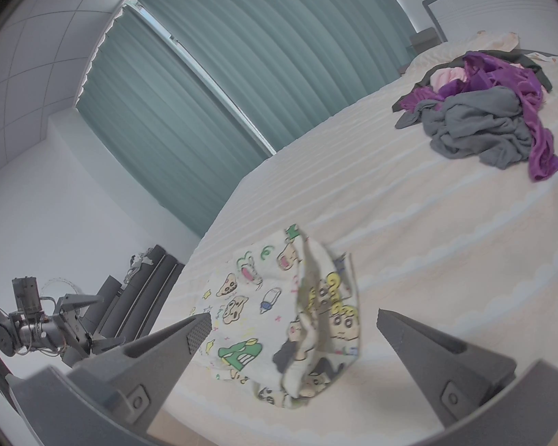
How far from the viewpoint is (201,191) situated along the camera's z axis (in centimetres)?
200.3

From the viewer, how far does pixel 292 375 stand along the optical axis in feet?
0.362

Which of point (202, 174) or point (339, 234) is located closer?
point (339, 234)

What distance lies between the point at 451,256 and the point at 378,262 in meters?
0.080

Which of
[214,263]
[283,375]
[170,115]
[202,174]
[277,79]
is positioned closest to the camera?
[283,375]

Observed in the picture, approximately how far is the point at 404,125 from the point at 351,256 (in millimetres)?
392

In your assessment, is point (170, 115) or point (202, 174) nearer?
point (170, 115)

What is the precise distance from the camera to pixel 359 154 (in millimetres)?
408

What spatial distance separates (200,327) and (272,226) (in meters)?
0.358

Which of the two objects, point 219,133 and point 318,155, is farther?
point 219,133

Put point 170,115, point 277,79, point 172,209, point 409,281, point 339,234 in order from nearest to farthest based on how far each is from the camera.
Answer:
point 409,281
point 339,234
point 277,79
point 170,115
point 172,209

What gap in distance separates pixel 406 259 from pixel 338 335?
107mm

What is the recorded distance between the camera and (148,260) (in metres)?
1.721

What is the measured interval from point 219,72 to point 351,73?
1.116 m

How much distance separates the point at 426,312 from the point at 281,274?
0.159 metres

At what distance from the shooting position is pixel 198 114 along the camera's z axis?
57.69 inches

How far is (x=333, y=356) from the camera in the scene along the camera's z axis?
125 millimetres

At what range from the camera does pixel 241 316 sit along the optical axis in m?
0.211

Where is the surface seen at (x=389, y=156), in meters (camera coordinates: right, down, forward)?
(0.228, -0.140, 0.315)

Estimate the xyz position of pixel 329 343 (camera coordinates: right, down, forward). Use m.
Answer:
(0.046, 0.111, 0.138)

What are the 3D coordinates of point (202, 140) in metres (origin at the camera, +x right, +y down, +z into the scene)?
(-0.781, -0.834, 1.630)

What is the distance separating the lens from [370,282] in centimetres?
17.2

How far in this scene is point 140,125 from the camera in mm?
1503
